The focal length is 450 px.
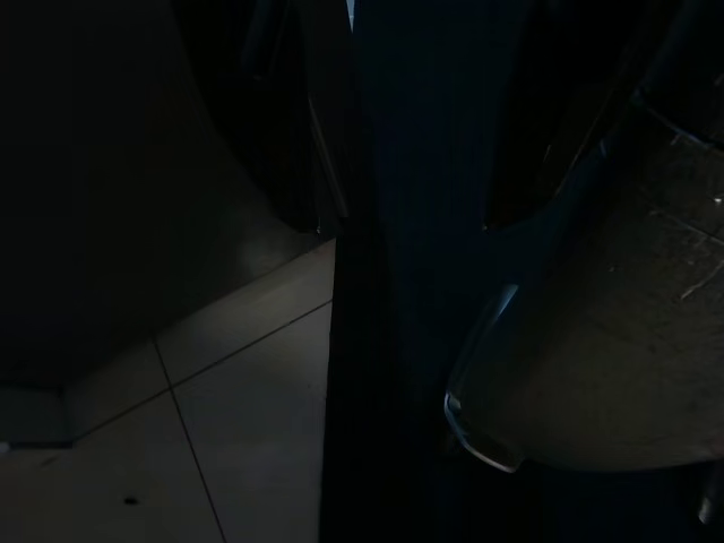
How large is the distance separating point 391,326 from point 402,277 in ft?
0.263

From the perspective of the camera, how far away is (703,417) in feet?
0.384

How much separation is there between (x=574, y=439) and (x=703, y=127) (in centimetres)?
11.5

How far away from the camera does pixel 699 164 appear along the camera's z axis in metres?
0.088

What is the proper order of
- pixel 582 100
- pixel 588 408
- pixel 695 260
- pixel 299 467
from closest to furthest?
pixel 582 100
pixel 695 260
pixel 588 408
pixel 299 467

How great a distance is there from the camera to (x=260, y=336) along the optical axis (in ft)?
2.331

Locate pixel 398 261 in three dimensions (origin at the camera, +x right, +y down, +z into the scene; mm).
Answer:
(59, -27, 720)

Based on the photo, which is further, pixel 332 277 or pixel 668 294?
pixel 332 277

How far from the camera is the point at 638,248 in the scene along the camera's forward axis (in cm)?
10.3

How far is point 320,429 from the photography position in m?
0.647

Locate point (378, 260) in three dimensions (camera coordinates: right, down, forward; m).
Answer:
(0.026, -0.029, 0.724)

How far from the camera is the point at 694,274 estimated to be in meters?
0.097

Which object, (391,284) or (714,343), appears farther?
(391,284)

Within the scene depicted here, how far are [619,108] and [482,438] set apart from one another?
0.255 meters

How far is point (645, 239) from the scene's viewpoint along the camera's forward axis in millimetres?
101

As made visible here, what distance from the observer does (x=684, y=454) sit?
0.132 metres

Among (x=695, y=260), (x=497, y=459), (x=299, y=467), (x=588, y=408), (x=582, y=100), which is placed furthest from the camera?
(x=299, y=467)

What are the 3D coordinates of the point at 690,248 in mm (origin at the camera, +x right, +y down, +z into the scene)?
(70, -7, 95)

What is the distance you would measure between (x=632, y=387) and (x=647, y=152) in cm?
6.5

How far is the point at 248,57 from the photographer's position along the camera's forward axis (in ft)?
0.224

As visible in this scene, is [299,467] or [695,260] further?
[299,467]

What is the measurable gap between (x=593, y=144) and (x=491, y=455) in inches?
9.87
